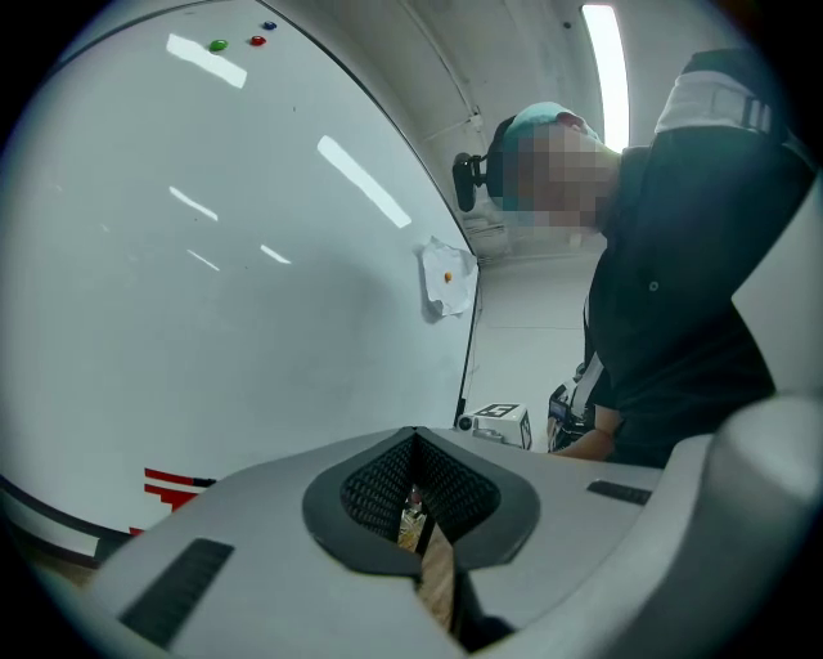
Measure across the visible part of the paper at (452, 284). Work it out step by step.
Physical size: about 17.4 cm
Endpoints: (446, 245), (457, 312)
Apparent size = sqrt((457 - 446)^2 + (312 - 245)^2) = 68 px
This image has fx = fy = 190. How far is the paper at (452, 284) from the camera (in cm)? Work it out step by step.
Distance from the camera = focal length * physical size / apparent size = 190 * 17.4 / 68 = 48.6 cm
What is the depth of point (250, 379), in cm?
16.3
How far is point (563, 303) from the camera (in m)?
1.751
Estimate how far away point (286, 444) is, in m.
0.185
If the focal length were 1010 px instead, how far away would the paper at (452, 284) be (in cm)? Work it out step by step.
Distance from the camera = focal length * physical size / apparent size = 1010 * 17.4 / 68 = 258.4 cm
